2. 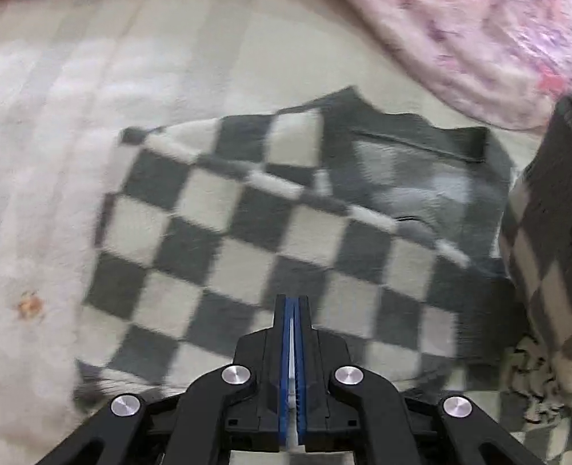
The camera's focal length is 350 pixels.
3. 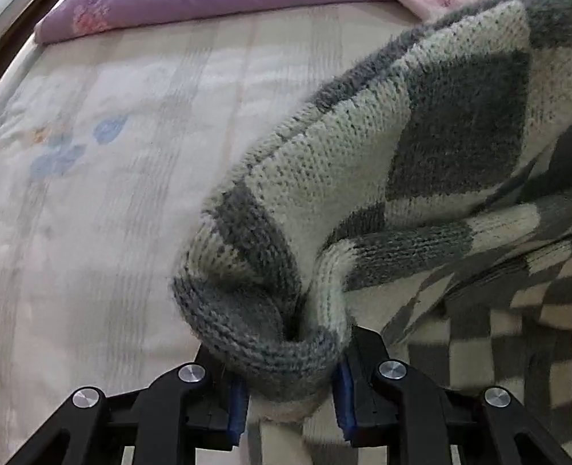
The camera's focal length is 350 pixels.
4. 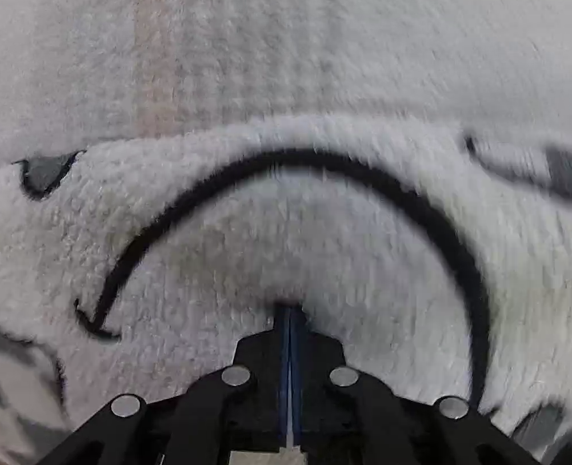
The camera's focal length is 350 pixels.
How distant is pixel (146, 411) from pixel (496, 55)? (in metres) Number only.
0.13
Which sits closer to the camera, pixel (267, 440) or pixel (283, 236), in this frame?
pixel (267, 440)
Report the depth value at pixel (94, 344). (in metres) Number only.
0.11
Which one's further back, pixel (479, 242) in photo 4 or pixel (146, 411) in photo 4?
pixel (479, 242) in photo 4
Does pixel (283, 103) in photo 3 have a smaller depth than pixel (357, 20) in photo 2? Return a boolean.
False
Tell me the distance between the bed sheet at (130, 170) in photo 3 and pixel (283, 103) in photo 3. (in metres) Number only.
0.23
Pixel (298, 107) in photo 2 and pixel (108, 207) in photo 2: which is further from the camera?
pixel (298, 107) in photo 2
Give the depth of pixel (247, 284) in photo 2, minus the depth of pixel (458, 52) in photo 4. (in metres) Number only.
0.20
